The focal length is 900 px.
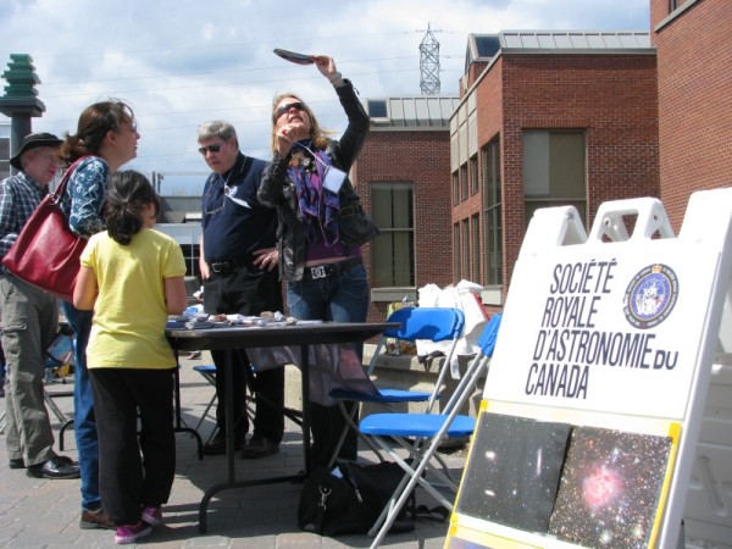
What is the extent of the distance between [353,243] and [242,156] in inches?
53.1

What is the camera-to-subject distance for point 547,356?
2.91 meters

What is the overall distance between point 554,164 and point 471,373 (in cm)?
1865

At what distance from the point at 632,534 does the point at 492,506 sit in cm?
52

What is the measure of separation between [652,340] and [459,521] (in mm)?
852

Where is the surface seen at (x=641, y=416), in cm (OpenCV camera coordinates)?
(77, 40, 253)

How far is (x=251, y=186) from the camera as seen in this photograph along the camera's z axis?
555 cm

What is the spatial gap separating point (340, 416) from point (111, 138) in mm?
1924

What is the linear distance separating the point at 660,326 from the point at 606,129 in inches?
785

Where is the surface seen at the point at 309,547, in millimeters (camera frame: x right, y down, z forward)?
(-246, 1181, 3904)

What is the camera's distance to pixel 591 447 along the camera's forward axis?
263cm

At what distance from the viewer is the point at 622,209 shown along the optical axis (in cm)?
312

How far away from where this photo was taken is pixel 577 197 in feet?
71.5

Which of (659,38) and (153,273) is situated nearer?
(153,273)

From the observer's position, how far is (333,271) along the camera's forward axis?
473 cm

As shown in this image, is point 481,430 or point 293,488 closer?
point 481,430

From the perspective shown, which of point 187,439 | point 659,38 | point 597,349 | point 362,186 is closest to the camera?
point 597,349

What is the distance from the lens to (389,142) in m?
33.0

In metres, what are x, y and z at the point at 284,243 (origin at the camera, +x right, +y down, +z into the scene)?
(-0.43, -0.17, 4.79)

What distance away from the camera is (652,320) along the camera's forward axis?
8.58 ft

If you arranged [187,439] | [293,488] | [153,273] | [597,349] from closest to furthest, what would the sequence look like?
[597,349] < [153,273] < [293,488] < [187,439]

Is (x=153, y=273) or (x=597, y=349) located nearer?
(x=597, y=349)

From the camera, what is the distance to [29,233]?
185 inches
